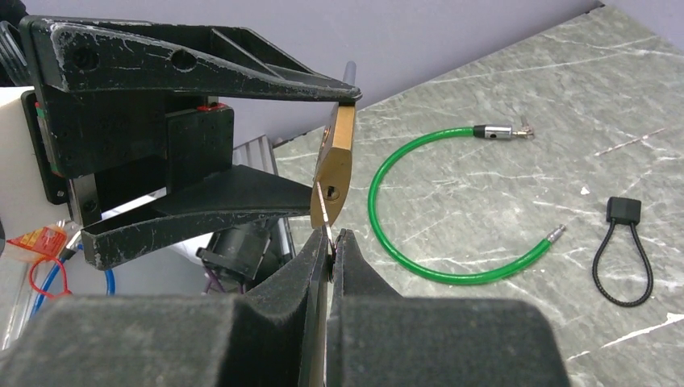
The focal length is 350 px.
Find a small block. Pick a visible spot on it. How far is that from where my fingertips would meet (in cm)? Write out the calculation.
Where the fingertips would meet: at (334, 236), depth ≈ 14.9 cm
Small block: at (623, 213), depth ≈ 44.7 cm
Ahead = object depth − fingertip depth = 44.7 − 14.9 = 29.8 cm
Right of the fingertips ≈ 36.1 cm
Down from the fingertips ≈ 0.9 cm
Total distance = √(ahead² + right² + down²) = √(29.8² + 36.1² + 0.9²) = 46.8 cm
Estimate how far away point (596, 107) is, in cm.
55.4
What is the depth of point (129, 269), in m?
0.65
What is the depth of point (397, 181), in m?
0.59
